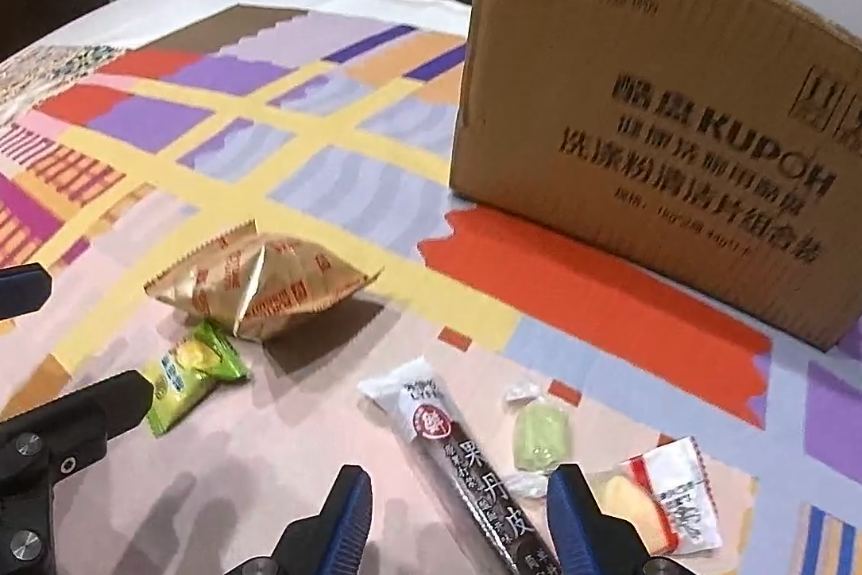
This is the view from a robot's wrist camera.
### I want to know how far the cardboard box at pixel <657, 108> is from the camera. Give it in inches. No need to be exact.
About 7 inches

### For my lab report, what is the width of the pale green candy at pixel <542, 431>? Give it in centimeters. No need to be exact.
About 2 centimeters

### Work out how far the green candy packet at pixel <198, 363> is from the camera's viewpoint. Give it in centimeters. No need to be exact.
About 17 centimeters

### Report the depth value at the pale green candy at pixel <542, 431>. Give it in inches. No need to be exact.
About 7 inches

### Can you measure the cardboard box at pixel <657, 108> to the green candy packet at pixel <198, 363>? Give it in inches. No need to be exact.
About 8 inches

